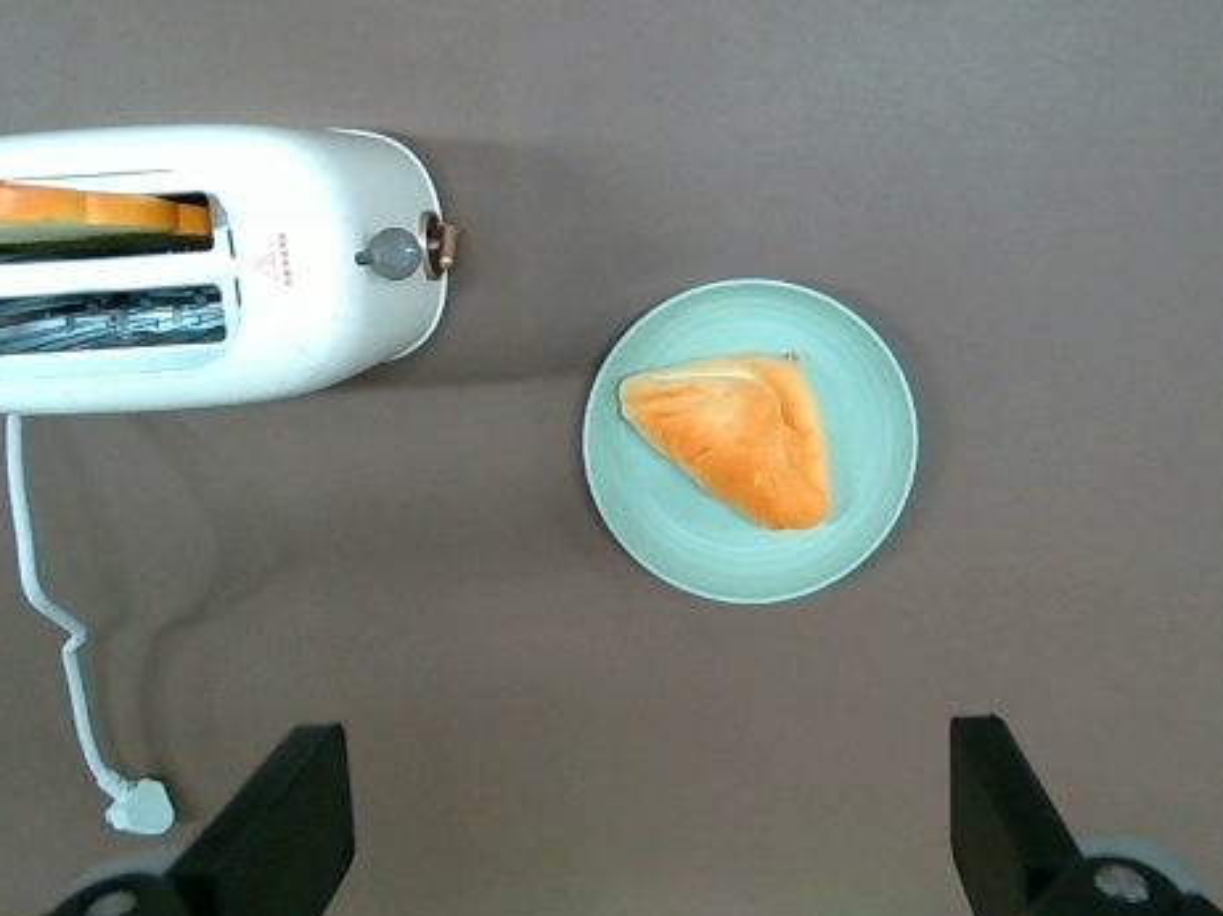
When the toaster is dragged toward the photo's centre, which side of it trails, left or right? Answer: left
If this photo were rotated a full 360 degrees, would the button at column 395, row 252 end up to the right or left of the triangular pastry? Answer: left
In a NumPy image array indexed as img[row, col] with row 0 at the top, is the row index of the triangular pastry smaller than that of the toaster? Answer: no
If a tool must reach the toaster from the side facing the triangular pastry, is that left or right, from the camera's view? Answer: right
